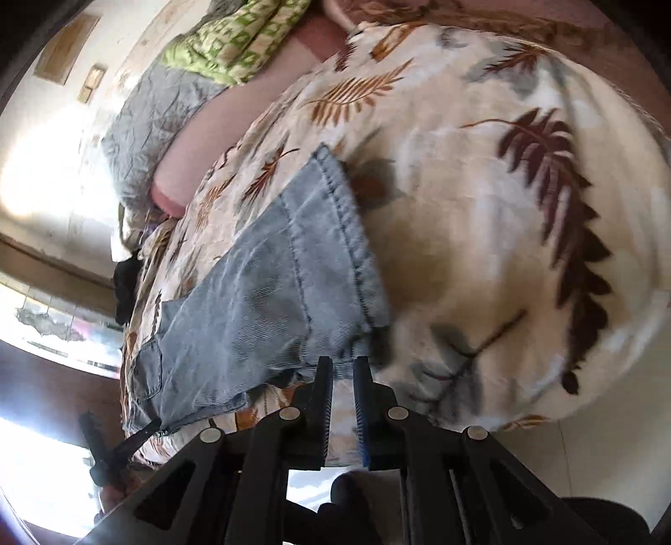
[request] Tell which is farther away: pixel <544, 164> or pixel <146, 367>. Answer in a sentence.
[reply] Looking at pixel <544, 164> and pixel <146, 367>, the one further back is pixel <146, 367>.
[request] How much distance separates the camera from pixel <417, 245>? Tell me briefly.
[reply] The camera is separated from pixel <417, 245> by 14.8cm.
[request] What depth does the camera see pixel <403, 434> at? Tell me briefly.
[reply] The scene depth at pixel <403, 434> is 6.8cm.
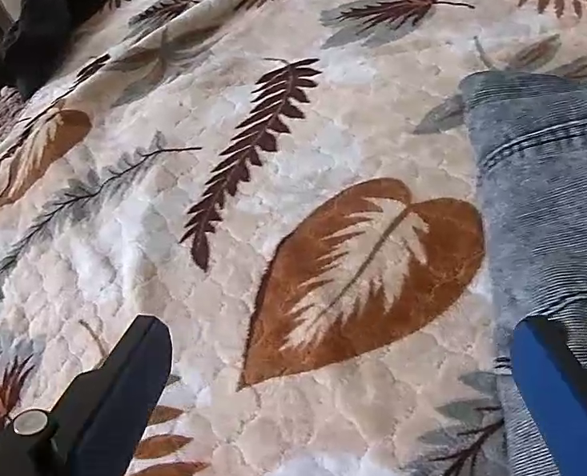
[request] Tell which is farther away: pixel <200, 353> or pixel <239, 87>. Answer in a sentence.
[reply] Looking at pixel <200, 353> and pixel <239, 87>, the one further back is pixel <239, 87>.
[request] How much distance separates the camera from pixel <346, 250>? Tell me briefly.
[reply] The camera is separated from pixel <346, 250> by 28.6cm.
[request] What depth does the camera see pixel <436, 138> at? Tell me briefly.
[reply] The scene depth at pixel <436, 138> is 31.9cm.
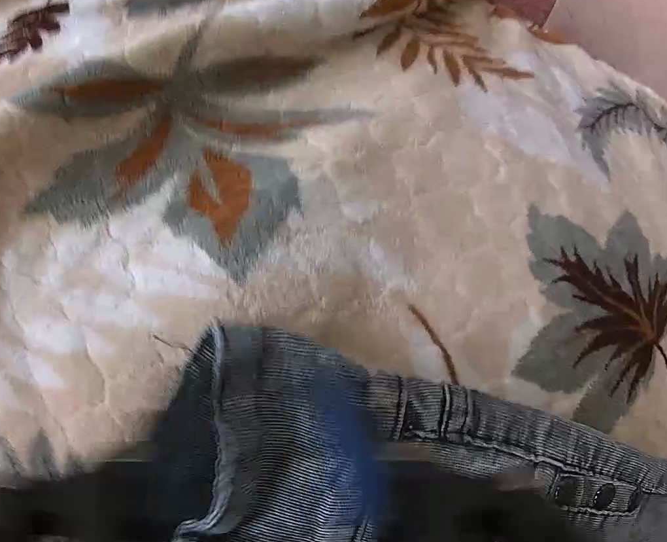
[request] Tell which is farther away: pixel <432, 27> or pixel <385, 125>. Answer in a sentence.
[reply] Looking at pixel <432, 27> and pixel <385, 125>, the one further back is pixel <432, 27>.
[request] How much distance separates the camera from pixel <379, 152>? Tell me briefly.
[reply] The camera is separated from pixel <379, 152> by 18.5cm.
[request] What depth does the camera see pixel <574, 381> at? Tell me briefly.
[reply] The scene depth at pixel <574, 381> is 17.1cm.
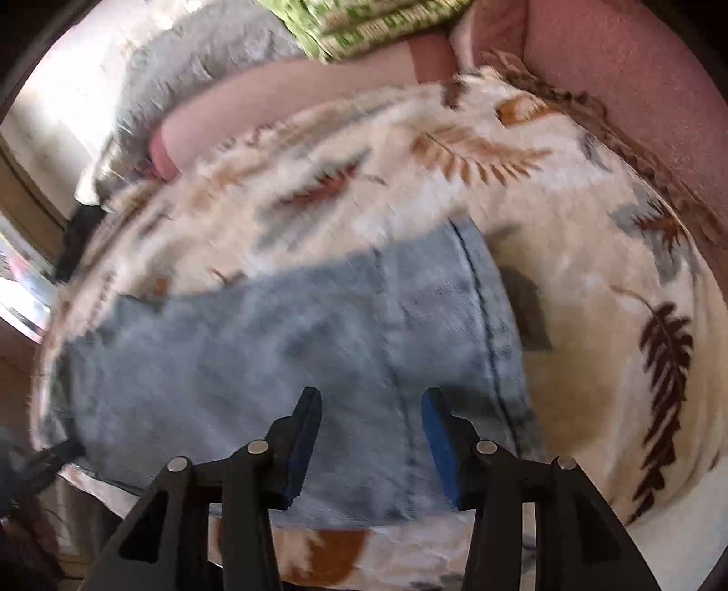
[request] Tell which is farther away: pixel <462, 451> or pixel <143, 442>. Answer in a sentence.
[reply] Looking at pixel <462, 451> and pixel <143, 442>, the one further back is pixel <143, 442>.
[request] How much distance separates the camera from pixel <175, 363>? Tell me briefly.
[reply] The camera is separated from pixel <175, 363> by 18.0cm.
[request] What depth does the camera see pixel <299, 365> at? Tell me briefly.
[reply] The scene depth at pixel <299, 365> is 15.0cm.
